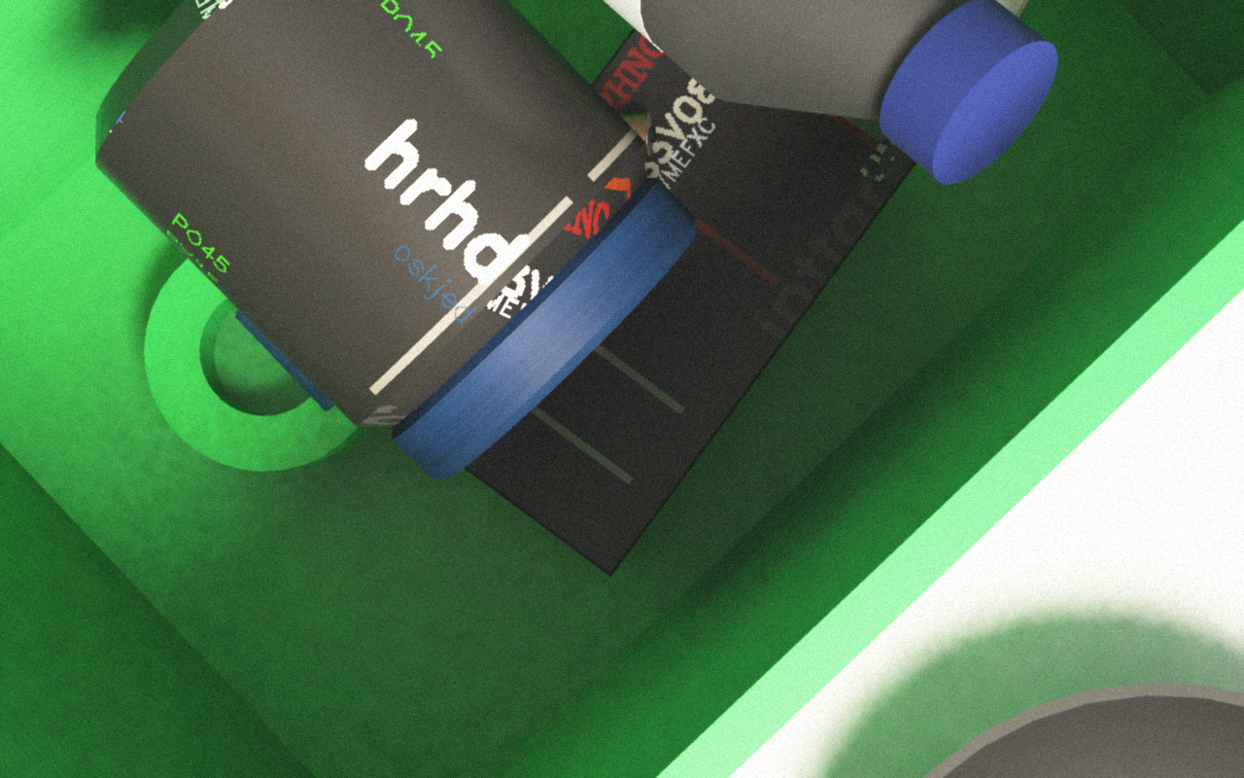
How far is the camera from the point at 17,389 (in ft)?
1.787

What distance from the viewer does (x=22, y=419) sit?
544mm

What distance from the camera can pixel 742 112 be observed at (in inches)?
18.59

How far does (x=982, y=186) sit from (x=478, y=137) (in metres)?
0.194

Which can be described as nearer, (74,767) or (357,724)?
(74,767)

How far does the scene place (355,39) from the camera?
15.25 inches

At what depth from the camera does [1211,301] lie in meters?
0.328

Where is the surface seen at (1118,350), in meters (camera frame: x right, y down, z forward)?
(0.076, -0.006, 0.328)

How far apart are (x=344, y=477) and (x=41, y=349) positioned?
84 millimetres

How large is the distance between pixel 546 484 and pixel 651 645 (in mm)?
52

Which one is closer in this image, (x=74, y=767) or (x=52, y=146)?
(x=74, y=767)

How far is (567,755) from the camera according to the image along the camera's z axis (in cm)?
44.7

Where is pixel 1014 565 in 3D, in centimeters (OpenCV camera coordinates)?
(10.1, 4.5, 54.7)

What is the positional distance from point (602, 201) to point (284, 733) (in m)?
0.206

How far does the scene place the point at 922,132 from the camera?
0.361 meters

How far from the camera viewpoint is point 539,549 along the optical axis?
54.4 centimetres

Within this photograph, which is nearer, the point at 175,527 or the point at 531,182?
the point at 531,182
